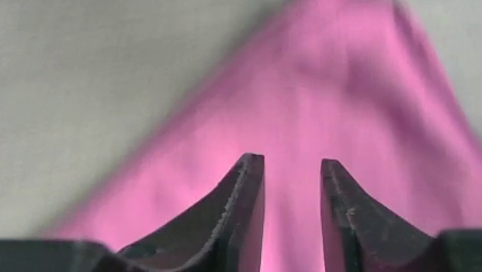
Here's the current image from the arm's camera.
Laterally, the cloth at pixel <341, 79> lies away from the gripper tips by 2.1 centimetres to the right.
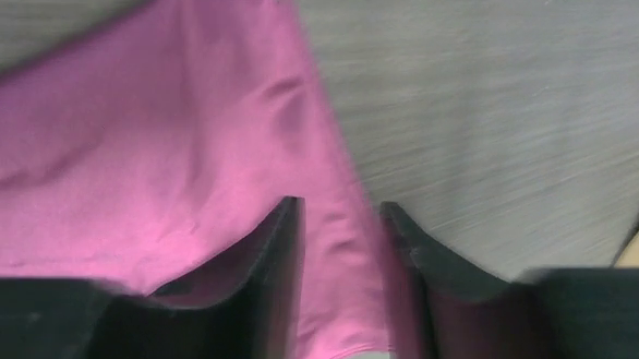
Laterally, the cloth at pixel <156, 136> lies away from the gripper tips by 7.3 centimetres to the left.
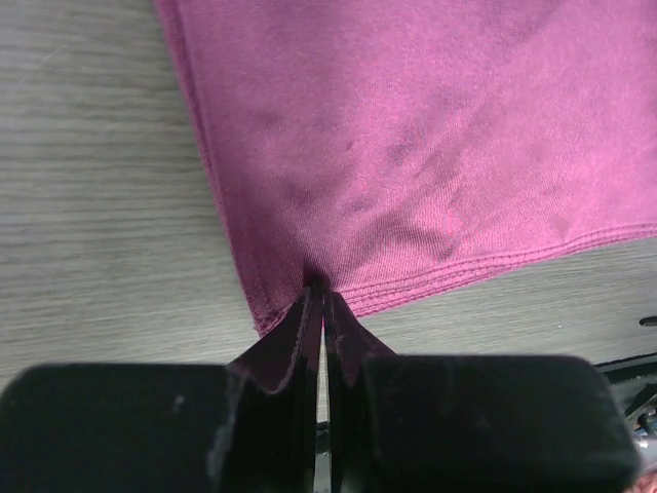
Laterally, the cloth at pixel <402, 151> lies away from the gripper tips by 2.5 centimetres to the right.
